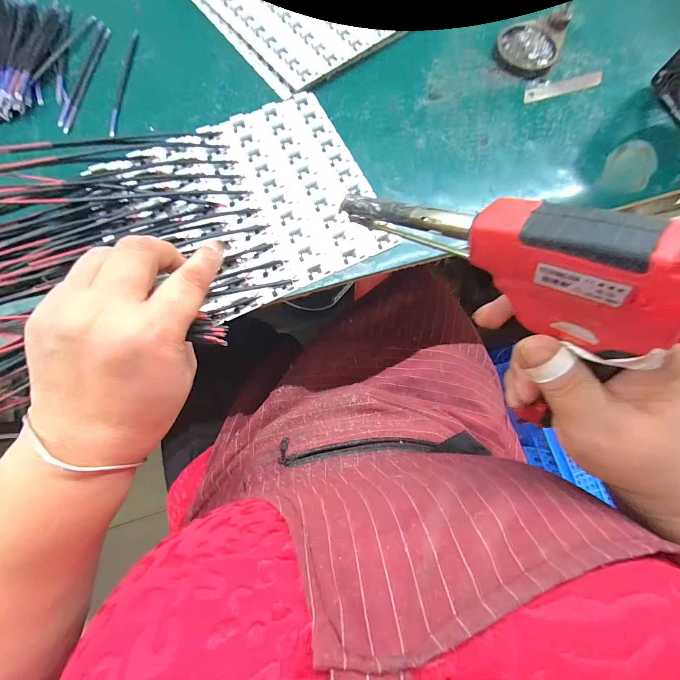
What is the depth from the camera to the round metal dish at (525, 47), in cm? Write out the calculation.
Edge pixels: (493, 50), (557, 50)
True size across the view ≈ 7.2 cm
Apparent size = 557 - 493 = 64 px
Focal length ≈ 310 px
Distance from the camera = focal length · true size / apparent size = 310 · 7.2 / 64 = 34.9 cm
